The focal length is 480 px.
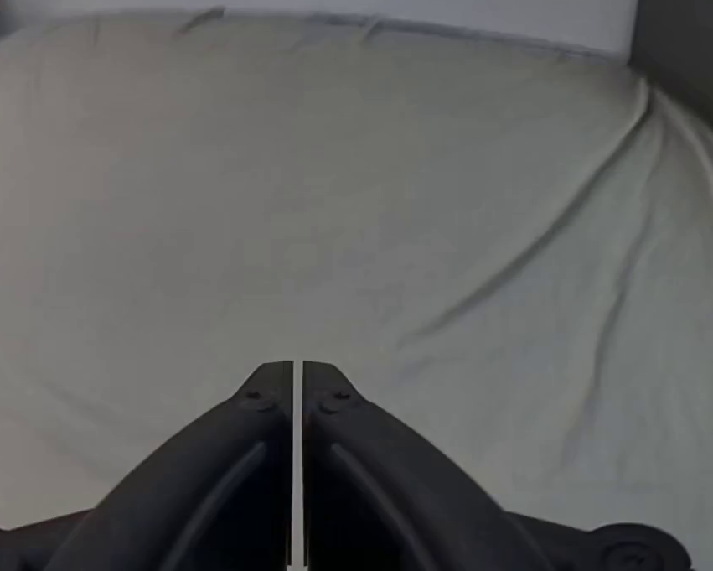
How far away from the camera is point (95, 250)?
0.440 metres

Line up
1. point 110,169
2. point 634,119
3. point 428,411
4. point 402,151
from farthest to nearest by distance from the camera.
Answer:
point 634,119
point 402,151
point 110,169
point 428,411

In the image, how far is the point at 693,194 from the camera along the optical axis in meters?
0.606

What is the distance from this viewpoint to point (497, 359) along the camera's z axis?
0.386 meters

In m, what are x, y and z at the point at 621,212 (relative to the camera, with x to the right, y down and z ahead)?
(0.344, -0.077, 0.559)

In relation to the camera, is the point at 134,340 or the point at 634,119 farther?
the point at 634,119

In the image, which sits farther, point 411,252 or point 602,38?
point 602,38

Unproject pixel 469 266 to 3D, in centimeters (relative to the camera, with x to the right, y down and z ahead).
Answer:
(11.2, -1.6, 46.9)

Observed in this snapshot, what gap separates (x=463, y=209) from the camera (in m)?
0.543

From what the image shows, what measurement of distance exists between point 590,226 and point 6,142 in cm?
84.6

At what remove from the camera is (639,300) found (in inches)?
17.37

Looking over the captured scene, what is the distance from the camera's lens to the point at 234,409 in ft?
0.301

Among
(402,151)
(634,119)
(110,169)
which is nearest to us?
(110,169)

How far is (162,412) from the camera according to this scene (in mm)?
325

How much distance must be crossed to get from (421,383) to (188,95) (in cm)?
65.5

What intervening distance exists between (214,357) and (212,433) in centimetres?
29.8

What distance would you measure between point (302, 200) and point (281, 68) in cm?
48.7

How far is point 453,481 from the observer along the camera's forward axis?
0.073m

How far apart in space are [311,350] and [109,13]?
1.476 m

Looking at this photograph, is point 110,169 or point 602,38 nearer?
point 110,169

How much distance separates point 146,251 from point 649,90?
1148mm

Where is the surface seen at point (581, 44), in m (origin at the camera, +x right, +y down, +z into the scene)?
(0.697, -0.673, 1.205)

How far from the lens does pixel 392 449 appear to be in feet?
0.267
